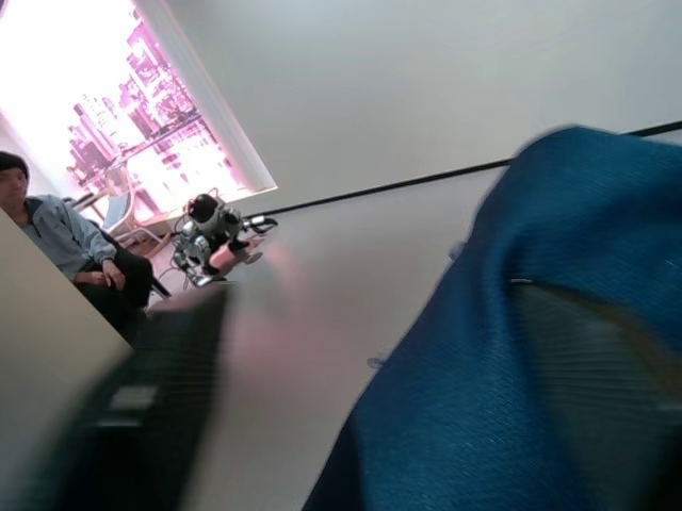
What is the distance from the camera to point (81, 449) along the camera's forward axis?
6.6 centimetres

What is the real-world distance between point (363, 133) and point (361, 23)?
0.498 m

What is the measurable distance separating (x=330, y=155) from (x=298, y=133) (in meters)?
0.208

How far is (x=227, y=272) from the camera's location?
2.356 metres

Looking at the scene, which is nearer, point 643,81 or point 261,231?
point 643,81

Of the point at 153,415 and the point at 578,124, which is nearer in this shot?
the point at 153,415

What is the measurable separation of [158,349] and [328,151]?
2.199 m

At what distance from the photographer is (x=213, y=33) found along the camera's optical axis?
2.044 m

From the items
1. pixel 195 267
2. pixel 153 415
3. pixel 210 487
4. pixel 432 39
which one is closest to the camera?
pixel 153 415

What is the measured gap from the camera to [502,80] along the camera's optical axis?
1.560m

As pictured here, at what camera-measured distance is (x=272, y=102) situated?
2168 millimetres

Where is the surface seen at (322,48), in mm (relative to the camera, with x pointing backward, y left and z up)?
(-1818, 74, 901)

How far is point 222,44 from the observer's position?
2.060 meters

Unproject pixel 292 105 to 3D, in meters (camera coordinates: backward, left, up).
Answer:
(-2.113, 0.236, 0.752)

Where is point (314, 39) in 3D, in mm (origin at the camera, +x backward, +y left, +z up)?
(-1807, 106, 933)

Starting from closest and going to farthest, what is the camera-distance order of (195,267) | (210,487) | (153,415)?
(153,415), (210,487), (195,267)

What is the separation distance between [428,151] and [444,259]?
66.3 cm

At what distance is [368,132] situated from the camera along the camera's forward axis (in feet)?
6.599

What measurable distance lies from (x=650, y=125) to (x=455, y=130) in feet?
2.243

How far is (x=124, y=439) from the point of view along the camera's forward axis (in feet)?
0.235

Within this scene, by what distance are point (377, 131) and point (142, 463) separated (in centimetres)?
201.6

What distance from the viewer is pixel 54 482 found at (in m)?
0.062

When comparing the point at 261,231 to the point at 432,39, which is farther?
the point at 261,231
